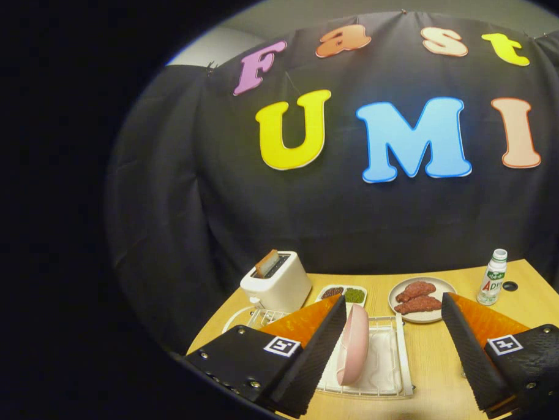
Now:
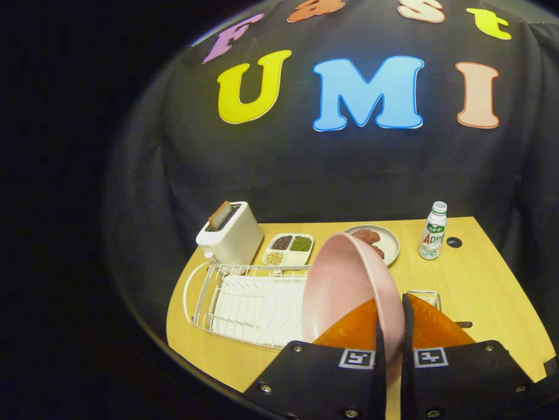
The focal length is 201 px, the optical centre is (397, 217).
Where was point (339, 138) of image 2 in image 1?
[390, 189]
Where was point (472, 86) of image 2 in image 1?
[511, 124]
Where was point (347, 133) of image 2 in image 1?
[398, 184]
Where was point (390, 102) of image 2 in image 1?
[438, 149]
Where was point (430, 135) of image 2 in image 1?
[478, 180]
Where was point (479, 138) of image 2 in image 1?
[524, 179]
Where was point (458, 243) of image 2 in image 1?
[513, 286]
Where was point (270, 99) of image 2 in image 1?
[317, 146]
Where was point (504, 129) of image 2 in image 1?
[545, 165]
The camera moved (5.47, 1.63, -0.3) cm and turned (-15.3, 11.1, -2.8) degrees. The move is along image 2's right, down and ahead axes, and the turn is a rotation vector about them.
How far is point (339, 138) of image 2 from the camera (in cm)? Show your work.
Match in image 1: (390, 189)
Lens distortion: too large to triangulate
Depth by eye ≈ 56.5 cm
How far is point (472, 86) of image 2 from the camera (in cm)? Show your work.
Match in image 1: (511, 124)
Lens distortion: too large to triangulate
Depth by eye ≈ 49.5 cm
